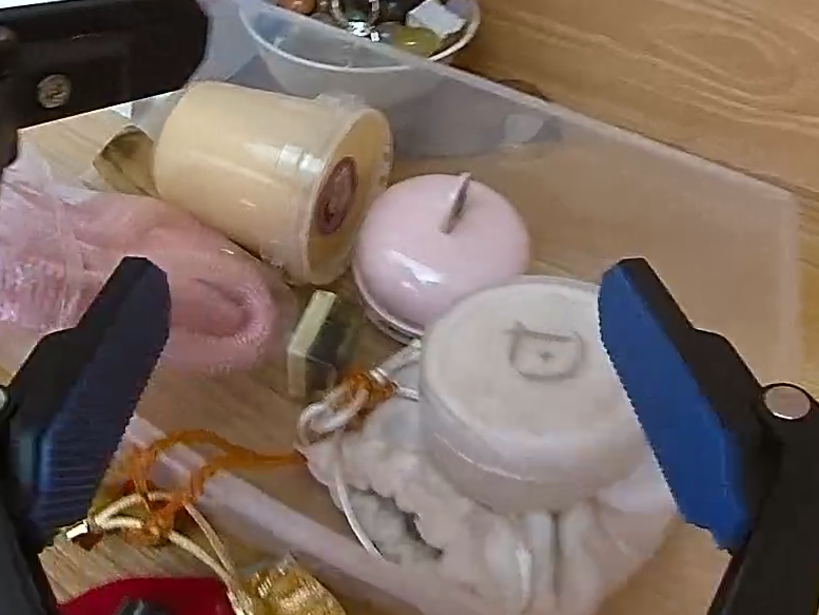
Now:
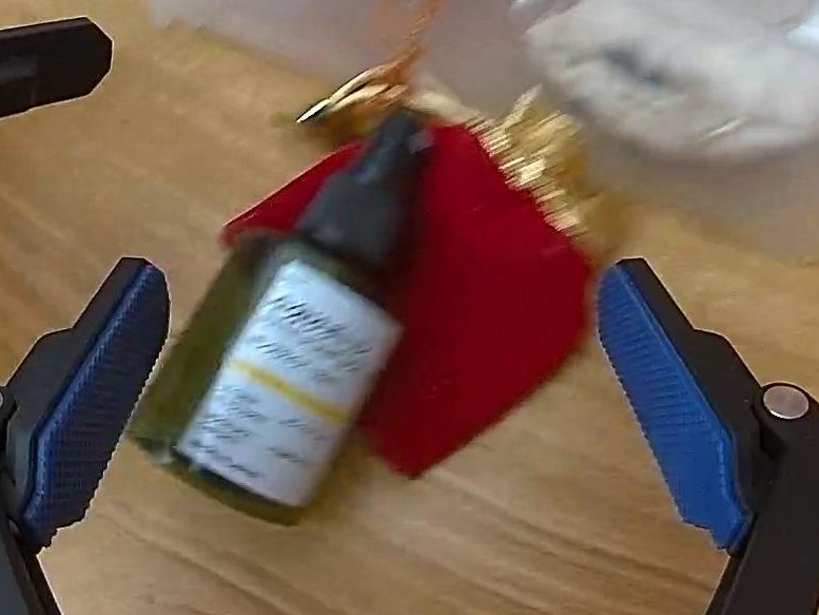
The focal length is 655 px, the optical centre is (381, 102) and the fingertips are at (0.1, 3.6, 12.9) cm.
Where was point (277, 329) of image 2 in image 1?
out of view
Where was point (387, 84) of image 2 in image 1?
[150, 520]
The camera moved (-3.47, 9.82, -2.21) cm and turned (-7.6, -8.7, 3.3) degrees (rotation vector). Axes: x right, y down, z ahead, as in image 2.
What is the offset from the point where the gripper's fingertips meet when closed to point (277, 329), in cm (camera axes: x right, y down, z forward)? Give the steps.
In image 1: out of view, so can't triangulate
Depth by eye ≈ 11.2 cm
Right of the camera ≈ -1.9 cm
Down from the camera ≈ 4.1 cm
From the fingertips = (right, down, depth) − fingertips = (-1.9, 4.1, 11.2) − (0.1, 3.6, 12.9) = (-2.0, 0.5, -1.7) cm
Between the fingers? yes
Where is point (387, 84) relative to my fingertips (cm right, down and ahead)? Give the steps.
In image 1: (150, 520)
Lens distortion: too large to triangulate
Depth by eye ≈ 18.2 cm
Right of the camera = (x − centre x) × depth / focal length = (387 − 381) × 18.2 / 655 = 0.2 cm
Down from the camera = (y − centre y) × depth / focal length = (84 − 102) × 18.2 / 655 = -0.5 cm
From the fingertips = (right, down, depth) − fingertips = (0.2, -0.5, 18.2) − (0.1, 3.6, 12.9) = (0.1, -4.1, 5.3) cm
Between the fingers? no
